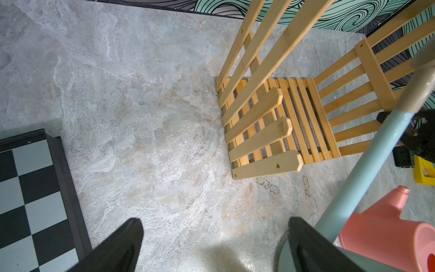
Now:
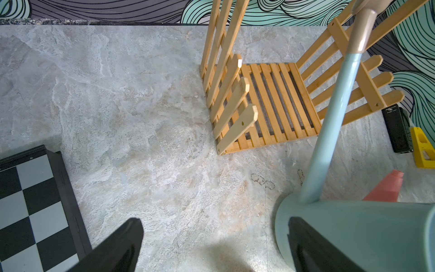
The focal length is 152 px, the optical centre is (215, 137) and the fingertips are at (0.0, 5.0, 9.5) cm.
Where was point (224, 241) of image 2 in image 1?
[226, 242]
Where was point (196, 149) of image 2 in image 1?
[203, 146]
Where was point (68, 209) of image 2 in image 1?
[67, 200]
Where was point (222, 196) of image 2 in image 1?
[226, 197]
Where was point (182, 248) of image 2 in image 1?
[183, 247]
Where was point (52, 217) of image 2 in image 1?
[50, 207]
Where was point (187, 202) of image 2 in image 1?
[191, 201]
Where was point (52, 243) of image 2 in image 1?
[49, 235]
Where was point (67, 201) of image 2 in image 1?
[67, 192]
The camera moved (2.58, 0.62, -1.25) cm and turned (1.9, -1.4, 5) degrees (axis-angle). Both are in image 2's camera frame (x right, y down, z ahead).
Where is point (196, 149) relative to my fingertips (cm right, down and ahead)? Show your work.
Same point in image 1: (203, 146)
Lens distortion: small
Without the rotation = (203, 146) rotated by (-1.9, 1.4, -5) degrees = (208, 152)
Disparity in x = 208 − 196 = 12 px
Pixels from centre = 208 − 215 = -7 px
Depth = (focal length × move right − pixels from centre × move ahead) / disparity = (152 × 2.58 − (-7) × (-1.25)) / 12 = (392.16 − 8.75) / 12 = 383.41 / 12 = 32.0 cm
Right of the camera ≈ -3.9 cm
Down from the camera ≈ 2.2 cm
From the fingertips = (right, down, depth) − fingertips = (-3.9, 2.2, 32.0) − (0.0, 5.0, 9.5) = (-3.9, -2.8, 22.5) cm
If I closed now, would that point be between the fingertips? no
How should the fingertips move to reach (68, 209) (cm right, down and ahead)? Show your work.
Same point in image 1: (67, 200)
Lens distortion: small
Without the rotation = (67, 200) rotated by (-1.9, 1.4, -5) degrees = (78, 217)
Disparity in x = 78 − 68 = 10 px
Pixels from centre = 78 − 215 = -137 px
Depth = (focal length × move right − pixels from centre × move ahead) / disparity = (152 × 2.58 − (-137) × (-1.25)) / 10 = (392.16 − 171.25) / 10 = 220.91 / 10 = 22.1 cm
Right of the camera ≈ -21.4 cm
Down from the camera ≈ 9.7 cm
From the fingertips = (right, down, depth) − fingertips = (-21.4, 9.7, 22.1) − (0.0, 5.0, 9.5) = (-21.4, 4.7, 12.6) cm
If I closed now, would that point be between the fingertips? no
